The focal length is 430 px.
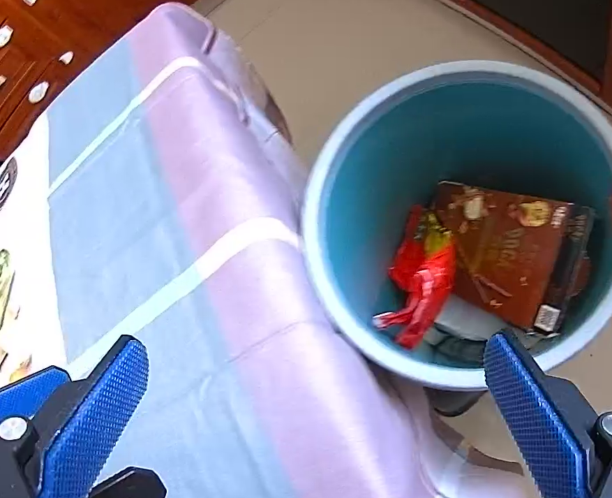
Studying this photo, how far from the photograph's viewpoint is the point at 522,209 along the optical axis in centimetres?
32.2

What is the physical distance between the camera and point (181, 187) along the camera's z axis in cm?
30.4

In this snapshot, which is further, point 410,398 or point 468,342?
point 468,342

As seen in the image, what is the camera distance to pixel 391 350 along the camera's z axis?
25.3 centimetres

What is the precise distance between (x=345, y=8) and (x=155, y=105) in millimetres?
851

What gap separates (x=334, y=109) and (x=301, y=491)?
0.834 m

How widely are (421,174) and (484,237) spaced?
0.302ft

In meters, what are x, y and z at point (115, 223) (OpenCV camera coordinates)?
(-0.157, -0.019, 0.329)

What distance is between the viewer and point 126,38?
44.8cm

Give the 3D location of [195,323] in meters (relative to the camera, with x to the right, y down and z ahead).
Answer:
(-0.069, 0.047, 0.259)

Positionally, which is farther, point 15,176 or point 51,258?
point 15,176

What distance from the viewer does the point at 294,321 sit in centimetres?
23.1

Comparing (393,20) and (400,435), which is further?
(393,20)

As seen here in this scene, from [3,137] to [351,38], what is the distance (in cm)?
116.3

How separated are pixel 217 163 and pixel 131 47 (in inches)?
10.19

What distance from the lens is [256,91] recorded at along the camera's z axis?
0.584 meters

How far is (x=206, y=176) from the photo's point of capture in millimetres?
296

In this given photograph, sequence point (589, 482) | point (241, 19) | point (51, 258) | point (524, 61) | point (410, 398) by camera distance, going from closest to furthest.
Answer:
1. point (589, 482)
2. point (410, 398)
3. point (51, 258)
4. point (524, 61)
5. point (241, 19)

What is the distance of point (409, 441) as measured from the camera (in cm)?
24.7

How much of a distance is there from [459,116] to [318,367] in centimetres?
23.9

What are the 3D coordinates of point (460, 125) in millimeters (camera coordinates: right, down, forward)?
(133, -105, 342)

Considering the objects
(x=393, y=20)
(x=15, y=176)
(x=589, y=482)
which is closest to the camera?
(x=589, y=482)

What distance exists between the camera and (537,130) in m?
0.296
